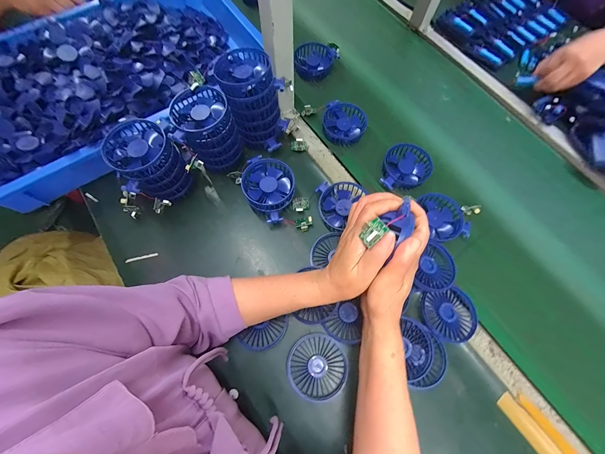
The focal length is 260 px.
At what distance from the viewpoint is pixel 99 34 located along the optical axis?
1.667ft

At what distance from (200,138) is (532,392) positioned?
24.49 inches

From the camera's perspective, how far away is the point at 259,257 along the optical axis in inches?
18.01

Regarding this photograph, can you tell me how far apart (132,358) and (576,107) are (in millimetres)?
847

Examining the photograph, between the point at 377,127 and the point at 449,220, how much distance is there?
0.268m

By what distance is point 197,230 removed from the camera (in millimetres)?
482

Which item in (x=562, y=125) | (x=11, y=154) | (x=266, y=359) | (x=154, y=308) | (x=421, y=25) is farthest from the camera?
(x=421, y=25)

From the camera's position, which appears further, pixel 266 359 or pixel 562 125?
pixel 562 125

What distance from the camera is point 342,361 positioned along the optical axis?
0.400 metres

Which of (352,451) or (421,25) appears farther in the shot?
(421,25)

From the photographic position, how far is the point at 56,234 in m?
0.966

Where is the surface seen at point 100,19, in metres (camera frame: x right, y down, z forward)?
(-0.407, -0.418, 0.530)

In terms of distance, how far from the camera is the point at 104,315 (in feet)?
0.757

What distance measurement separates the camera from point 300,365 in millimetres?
397

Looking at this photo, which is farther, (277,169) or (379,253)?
(277,169)

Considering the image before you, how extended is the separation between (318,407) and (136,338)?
270mm

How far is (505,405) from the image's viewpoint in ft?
1.233

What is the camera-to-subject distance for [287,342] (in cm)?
40.7

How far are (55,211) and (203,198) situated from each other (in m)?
1.133

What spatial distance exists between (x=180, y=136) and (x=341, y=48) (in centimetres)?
45.6

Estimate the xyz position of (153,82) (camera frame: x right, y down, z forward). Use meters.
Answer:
(-0.263, -0.256, 0.465)

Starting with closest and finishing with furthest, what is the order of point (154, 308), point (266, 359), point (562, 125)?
1. point (154, 308)
2. point (266, 359)
3. point (562, 125)

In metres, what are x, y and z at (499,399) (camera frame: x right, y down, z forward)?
(0.284, 0.249, 0.379)
